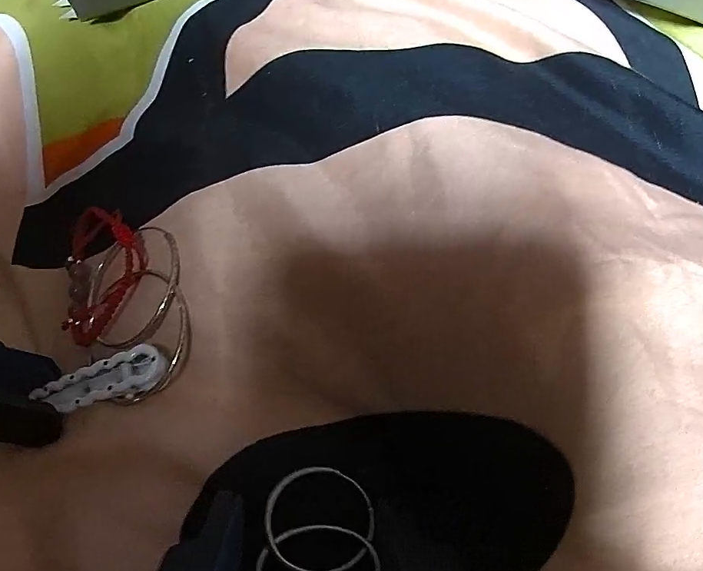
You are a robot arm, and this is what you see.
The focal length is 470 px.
What's the camera depth reading for the bedspread at pixel (x=471, y=327)?
=> 0.114 meters
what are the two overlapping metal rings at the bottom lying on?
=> they're on a black rounded patch of the printed cloth.
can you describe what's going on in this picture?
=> a few bracelets and bangles are lying on a big printed cloth with beige, black, green and orange areas. there's a little pile of them on the left and two overlapping metal rings at the bottom, with dark gripper parts nearby. a broad shadow falls across the middle of the cloth.
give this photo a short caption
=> bracelets and bangles on a printed cloth
